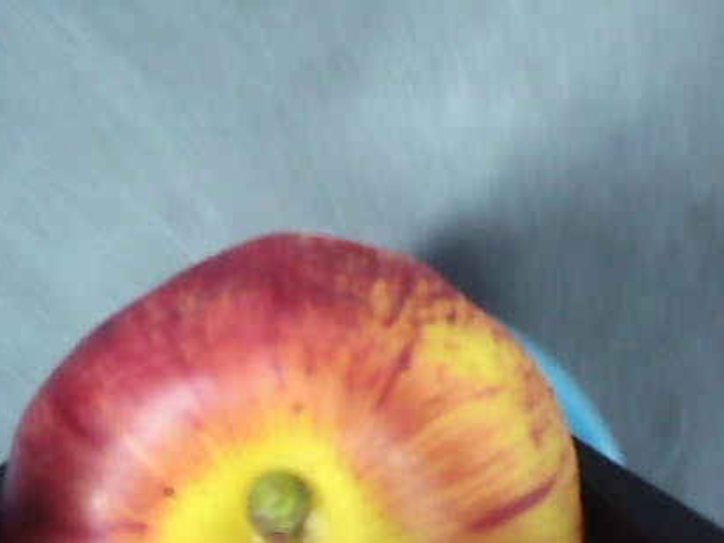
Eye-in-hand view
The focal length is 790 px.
you're the gripper. is the apple less than 0.8 in from your fingertips? Yes or no?
no
